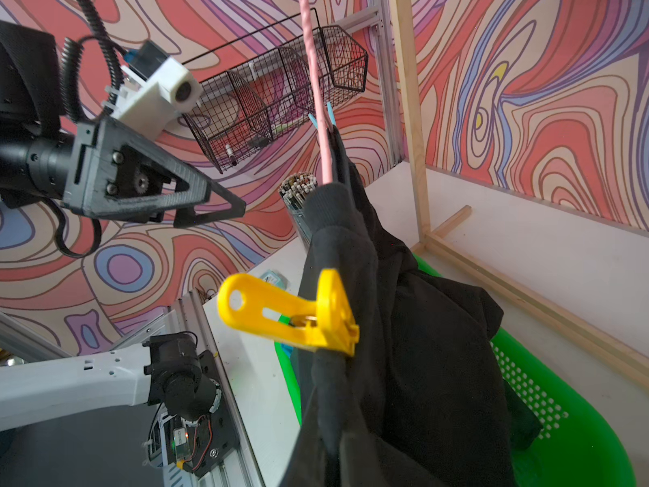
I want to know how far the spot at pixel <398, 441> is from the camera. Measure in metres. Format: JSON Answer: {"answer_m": 0.233}
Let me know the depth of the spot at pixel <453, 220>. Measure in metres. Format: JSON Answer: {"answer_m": 0.595}
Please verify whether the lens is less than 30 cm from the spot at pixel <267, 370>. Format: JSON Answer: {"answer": false}
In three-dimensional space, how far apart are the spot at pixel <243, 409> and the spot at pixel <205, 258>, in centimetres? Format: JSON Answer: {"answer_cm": 37.8}
